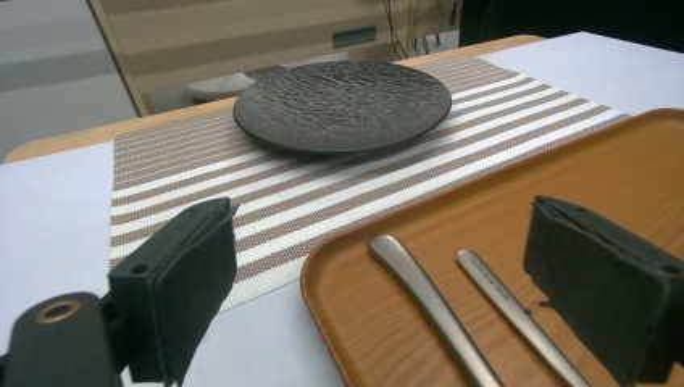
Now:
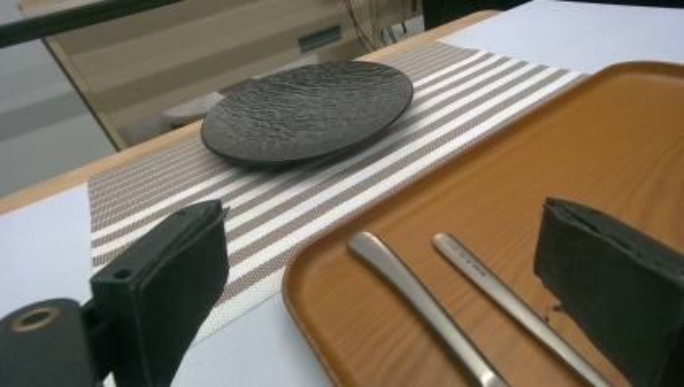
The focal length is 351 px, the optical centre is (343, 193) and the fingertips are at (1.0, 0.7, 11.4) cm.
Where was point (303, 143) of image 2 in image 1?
[335, 137]
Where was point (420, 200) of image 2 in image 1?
[447, 213]
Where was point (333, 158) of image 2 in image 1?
[362, 157]
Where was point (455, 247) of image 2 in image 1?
[479, 266]
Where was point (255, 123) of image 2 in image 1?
[288, 109]
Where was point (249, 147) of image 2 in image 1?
[279, 132]
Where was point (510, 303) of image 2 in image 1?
[531, 332]
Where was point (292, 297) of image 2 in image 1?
[310, 289]
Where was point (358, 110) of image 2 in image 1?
[393, 113]
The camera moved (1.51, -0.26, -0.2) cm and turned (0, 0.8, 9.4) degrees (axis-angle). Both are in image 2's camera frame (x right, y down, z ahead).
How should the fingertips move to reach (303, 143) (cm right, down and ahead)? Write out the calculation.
In image 1: (335, 137)
Lens distortion: small
Corrected for the turn = (335, 137) rotated by (0, -0.8, -9.4) degrees = (321, 139)
Parallax in x = 321 − 303 = 18 px
Pixels from centre = 321 − 343 = -22 px
Depth = (focal length × move right − pixels from centre × move ahead) ÷ parallax = (351 × 1.51 − (-22) × (-0.2)) ÷ 18 = (530.01 − 4.4) ÷ 18 = 525.61 ÷ 18 = 29.2 cm
Right of the camera = (x − centre x) × depth ÷ focal length = (303 − 343) × 29.2 ÷ 351 = -3.3 cm
Down from the camera = (y − centre y) × depth ÷ focal length = (143 − 193) × 29.2 ÷ 351 = -4.2 cm
Offset = (right, down, depth) − fingertips = (-3.3, -4.2, 29.2) − (1.0, 0.7, 11.4) = (-4.3, -4.9, 17.8) cm
Would the fingertips close on that exact spot? no
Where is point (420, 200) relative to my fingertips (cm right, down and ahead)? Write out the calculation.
In image 1: (447, 213)
Lens distortion: small
Corrected for the turn = (447, 213) rotated by (0, -0.8, -9.4) degrees = (444, 196)
Parallax in x = 444 − 420 = 24 px
Pixels from centre = 444 − 343 = 101 px
Depth = (focal length × move right − pixels from centre × move ahead) ÷ parallax = (351 × 1.51 − 101 × (-0.2)) ÷ 24 = (530.01 − (-20.2)) ÷ 24 = 550.21 ÷ 24 = 22.9 cm
Right of the camera = (x − centre x) × depth ÷ focal length = (420 − 343) × 22.9 ÷ 351 = 5.0 cm
Down from the camera = (y − centre y) × depth ÷ focal length = (200 − 193) × 22.9 ÷ 351 = 0.5 cm
Offset = (right, down, depth) − fingertips = (5.0, 0.5, 22.9) − (1.0, 0.7, 11.4) = (4.0, -0.2, 11.5) cm
Would the fingertips close on that exact spot? no
